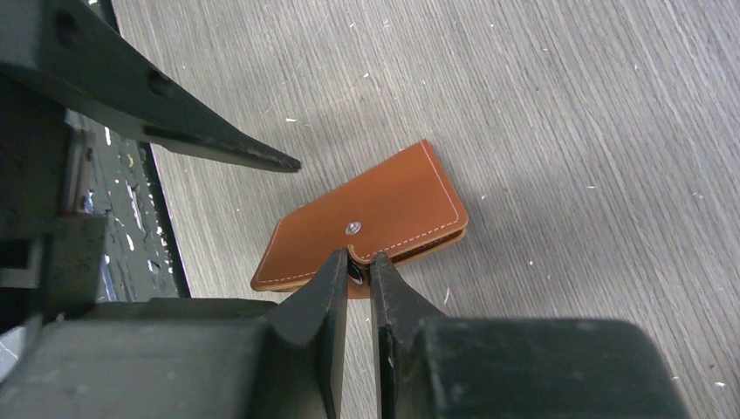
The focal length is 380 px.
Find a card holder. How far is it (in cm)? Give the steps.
Pixel: (384, 214)
Opposite edges: (265, 291), (453, 186)
Size in pixels = √((453 - 265)² + (291 - 186)²) = 215 px
Actual size ≈ 10.1 cm
Distance = focal length × actual size / size in pixels = 380 × 10.1 / 215 = 17.9 cm
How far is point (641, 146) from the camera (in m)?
0.194
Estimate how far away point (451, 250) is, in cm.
22.1
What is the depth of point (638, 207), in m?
0.194
